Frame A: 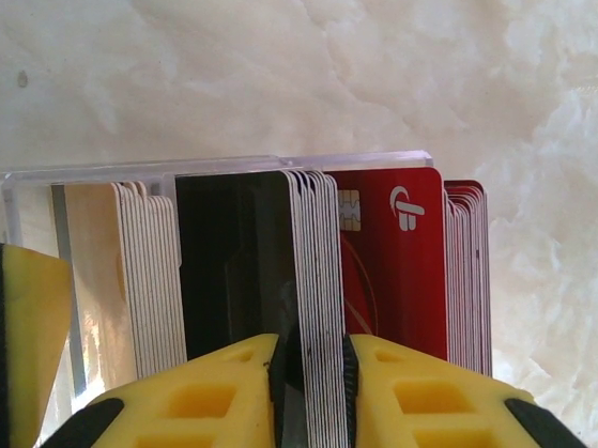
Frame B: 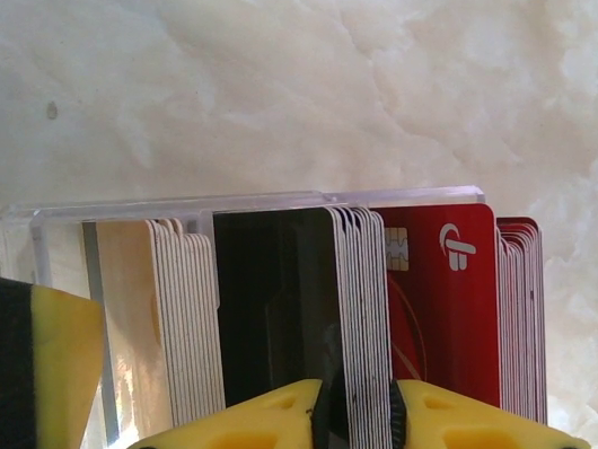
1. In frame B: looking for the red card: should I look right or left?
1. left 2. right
2
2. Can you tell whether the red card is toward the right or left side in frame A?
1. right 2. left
1
